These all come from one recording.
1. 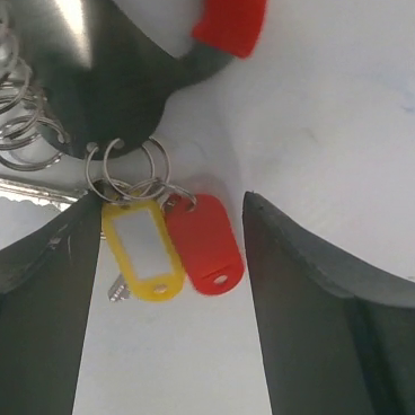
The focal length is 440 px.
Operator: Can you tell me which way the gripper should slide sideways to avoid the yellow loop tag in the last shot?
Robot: right
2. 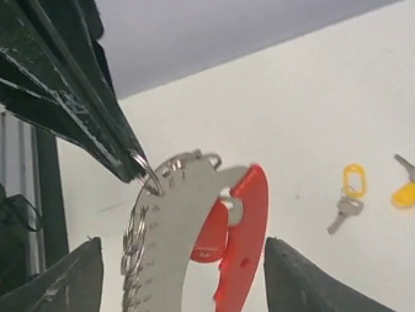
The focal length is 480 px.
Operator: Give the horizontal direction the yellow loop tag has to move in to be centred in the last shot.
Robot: left
